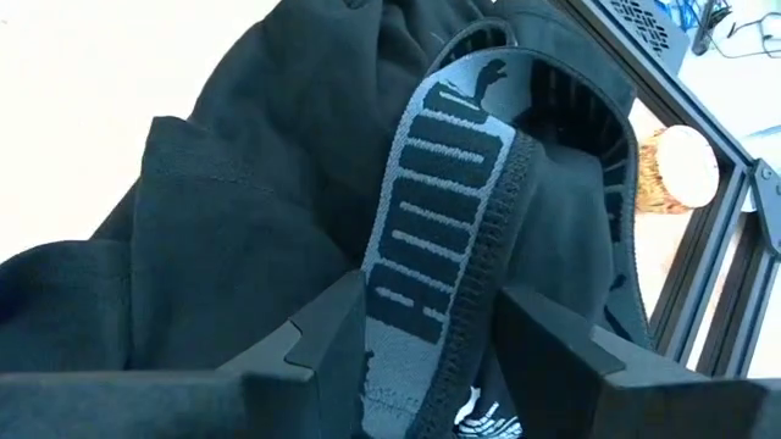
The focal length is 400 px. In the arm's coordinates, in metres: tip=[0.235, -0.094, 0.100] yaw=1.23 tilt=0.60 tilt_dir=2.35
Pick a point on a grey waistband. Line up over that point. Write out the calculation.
Grey waistband: at (435, 209)
Going straight down, the gripper lands at: (430, 288)
Gap right in the image: about -0.005 m
Gap up in the image: about 0.020 m
Image right, in the arm's axes = (cos(yaw), sin(yaw)) = (cos(1.23), sin(1.23)) = (0.334, 0.942)
Image up, in the arm's axes = (-sin(yaw), cos(yaw)) = (-0.942, 0.334)
Move = gap right * image right + gap up * image up = -0.005 * (0.334, 0.942) + 0.020 * (-0.942, 0.334) = (-0.021, 0.002) m
Goal = tip + move = (0.235, -0.094) + (-0.021, 0.002) = (0.214, -0.092) m
Distance to move = sqrt((-0.021)^2 + 0.002^2) = 0.021 m
Lined up already (within 0.02 m)? 0.021 >= 0.02, so no
